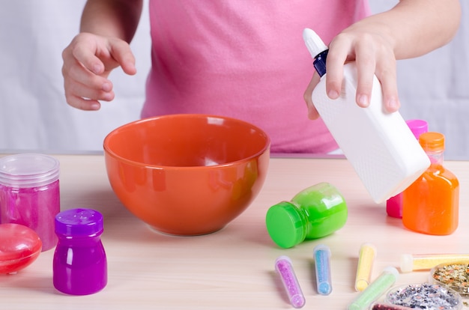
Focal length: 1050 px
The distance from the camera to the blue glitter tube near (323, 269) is 90.9cm.
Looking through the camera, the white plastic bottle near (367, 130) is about 87.6cm away.
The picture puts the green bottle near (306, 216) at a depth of 96.3cm.
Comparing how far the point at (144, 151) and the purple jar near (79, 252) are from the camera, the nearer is the purple jar near (79, 252).
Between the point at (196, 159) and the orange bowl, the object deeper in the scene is the point at (196, 159).
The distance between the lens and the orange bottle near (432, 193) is 97.0cm.
